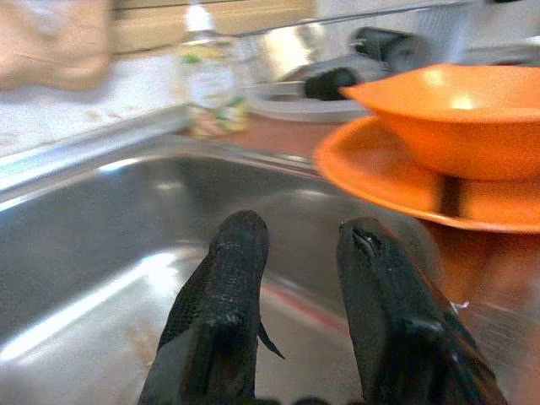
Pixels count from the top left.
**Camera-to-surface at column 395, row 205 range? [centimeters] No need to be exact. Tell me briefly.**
Maybe 17 centimetres.

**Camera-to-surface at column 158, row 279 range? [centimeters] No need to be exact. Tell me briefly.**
Maybe 43 centimetres.

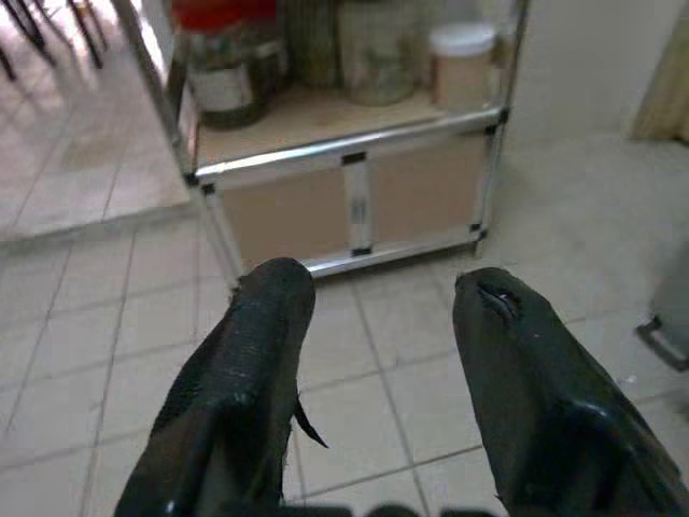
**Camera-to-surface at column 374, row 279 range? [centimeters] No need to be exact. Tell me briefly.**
Maybe 105 centimetres.

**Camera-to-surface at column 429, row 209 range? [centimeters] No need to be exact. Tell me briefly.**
Maybe 94 centimetres.

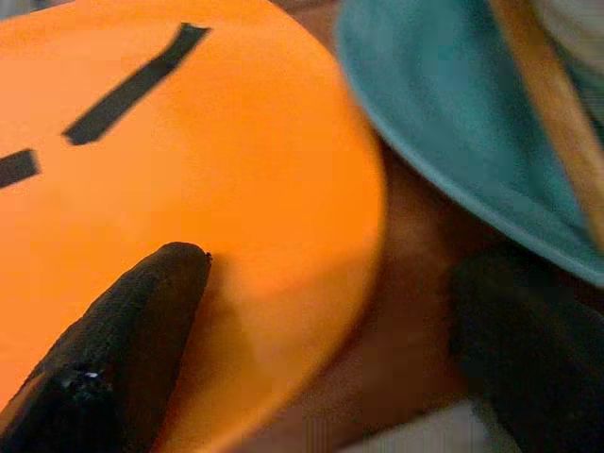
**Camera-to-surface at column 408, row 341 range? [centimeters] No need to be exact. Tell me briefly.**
Maybe 9 centimetres.

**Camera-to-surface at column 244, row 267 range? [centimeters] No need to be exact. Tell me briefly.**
Maybe 11 centimetres.

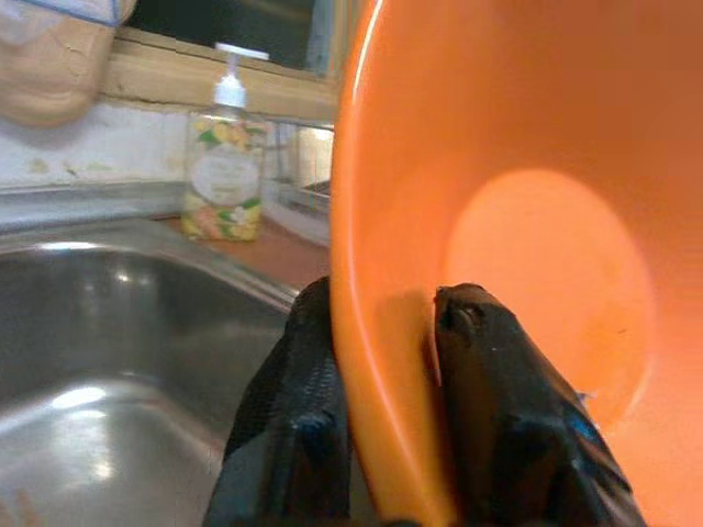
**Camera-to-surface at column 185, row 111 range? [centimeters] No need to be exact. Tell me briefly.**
Maybe 51 centimetres.

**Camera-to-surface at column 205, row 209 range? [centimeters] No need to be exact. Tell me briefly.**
Maybe 43 centimetres.

